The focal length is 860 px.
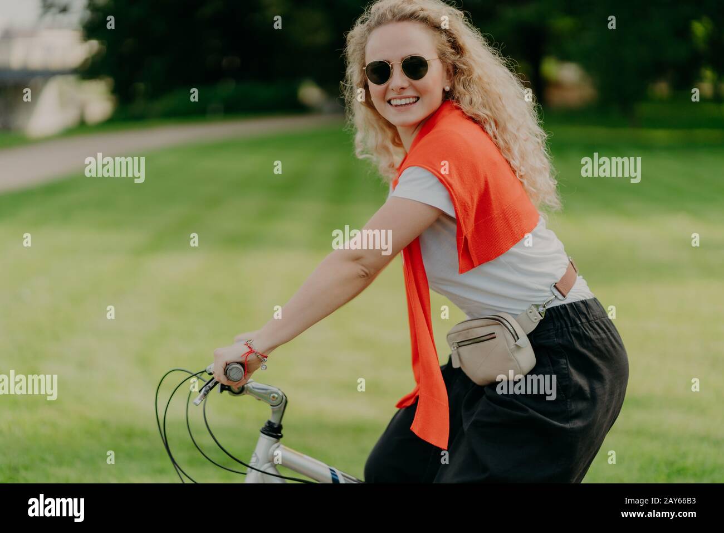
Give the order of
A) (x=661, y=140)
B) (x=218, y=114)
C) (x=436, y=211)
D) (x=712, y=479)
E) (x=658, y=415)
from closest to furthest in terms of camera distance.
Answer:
1. (x=436, y=211)
2. (x=712, y=479)
3. (x=658, y=415)
4. (x=661, y=140)
5. (x=218, y=114)

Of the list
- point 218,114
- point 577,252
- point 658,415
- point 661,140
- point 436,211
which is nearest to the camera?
point 436,211

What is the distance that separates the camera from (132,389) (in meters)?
6.17

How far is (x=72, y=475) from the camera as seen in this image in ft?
14.7

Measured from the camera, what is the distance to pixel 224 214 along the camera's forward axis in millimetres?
15133

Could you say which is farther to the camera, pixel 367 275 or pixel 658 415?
pixel 658 415

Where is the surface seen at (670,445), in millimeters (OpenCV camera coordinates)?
(1760, 1017, 4930)

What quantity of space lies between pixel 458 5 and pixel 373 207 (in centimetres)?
1907

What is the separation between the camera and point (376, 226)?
8.20 feet

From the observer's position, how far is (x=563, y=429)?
2.57 metres

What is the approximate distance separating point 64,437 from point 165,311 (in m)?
3.48

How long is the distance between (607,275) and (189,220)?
738cm

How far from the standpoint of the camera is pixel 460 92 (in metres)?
2.79

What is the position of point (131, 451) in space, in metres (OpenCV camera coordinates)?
(-1.32, 1.06, 4.96)

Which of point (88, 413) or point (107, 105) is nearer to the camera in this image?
point (88, 413)

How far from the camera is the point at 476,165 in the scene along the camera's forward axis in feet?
8.26

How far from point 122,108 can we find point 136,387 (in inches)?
1509

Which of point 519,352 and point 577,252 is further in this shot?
point 577,252

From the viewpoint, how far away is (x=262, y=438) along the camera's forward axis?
9.35ft

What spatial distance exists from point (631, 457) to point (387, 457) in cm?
230

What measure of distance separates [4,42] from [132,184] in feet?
126

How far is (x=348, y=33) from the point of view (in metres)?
3.24

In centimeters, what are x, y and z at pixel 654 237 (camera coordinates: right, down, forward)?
(416, -41, 1231)
